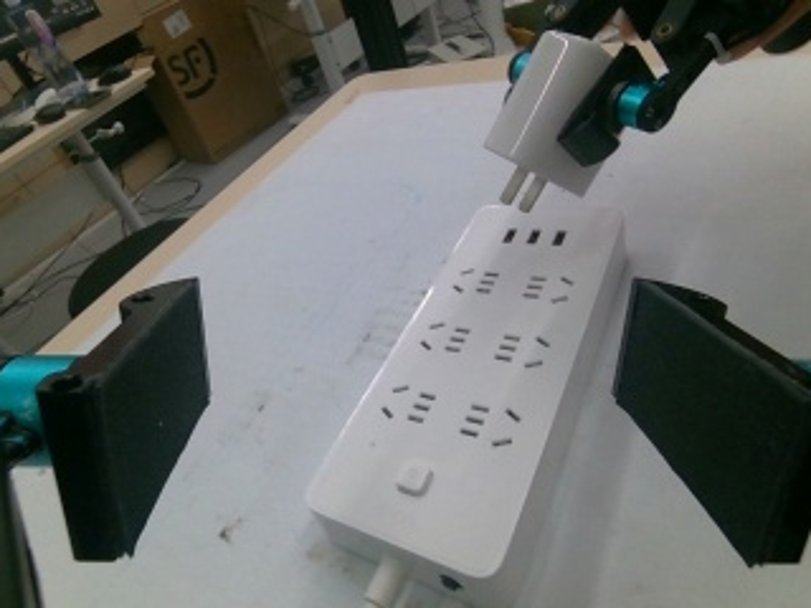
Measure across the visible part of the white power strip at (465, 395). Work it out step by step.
Real size ≈ 9.1 cm
Endpoints: (380, 367), (573, 432)
Size in the image = sqrt((573 - 380)^2 + (432 - 367)^2) = 204 px
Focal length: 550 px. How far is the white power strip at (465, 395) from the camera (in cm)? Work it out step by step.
Depth = focal length * real size / size in the image = 550 * 9.1 / 204 = 24.5 cm
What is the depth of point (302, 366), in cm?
33.8
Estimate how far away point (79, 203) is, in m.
1.811
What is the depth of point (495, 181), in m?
0.421
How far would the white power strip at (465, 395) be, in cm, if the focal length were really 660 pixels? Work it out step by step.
Depth = focal length * real size / size in the image = 660 * 9.1 / 204 = 29.4 cm
